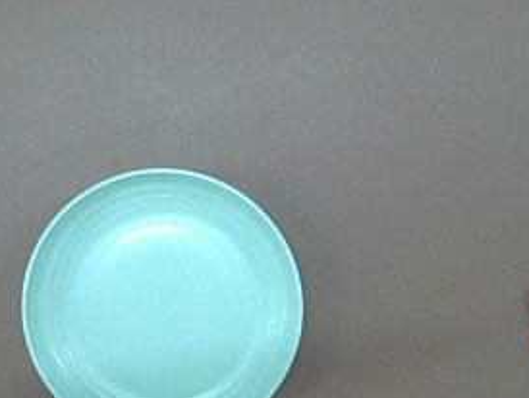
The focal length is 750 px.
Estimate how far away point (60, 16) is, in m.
0.524
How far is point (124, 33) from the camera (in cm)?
52.7
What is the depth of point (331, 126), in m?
0.540
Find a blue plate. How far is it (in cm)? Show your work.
Location: (163, 290)
Endpoints: (22, 308), (302, 308)
Size in the image = 302 − 22 = 280 px
True size ≈ 19.8 cm
Distance = focal length × true size / size in the image = 750 × 19.8 / 280 = 53.0 cm
